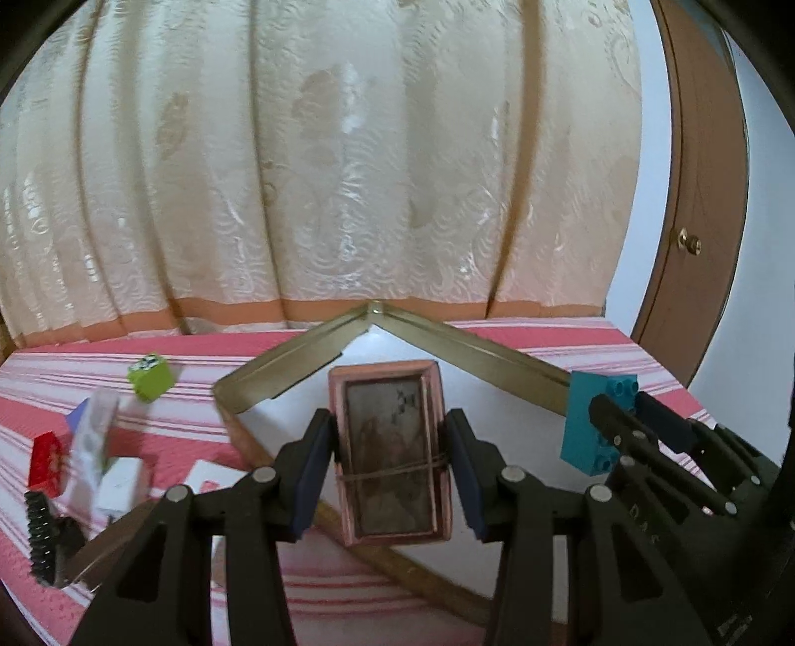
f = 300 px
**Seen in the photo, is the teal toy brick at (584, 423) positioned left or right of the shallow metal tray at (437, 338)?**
Right.

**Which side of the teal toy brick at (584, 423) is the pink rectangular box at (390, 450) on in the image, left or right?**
Left.

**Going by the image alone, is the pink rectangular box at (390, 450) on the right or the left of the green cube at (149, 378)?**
Right.

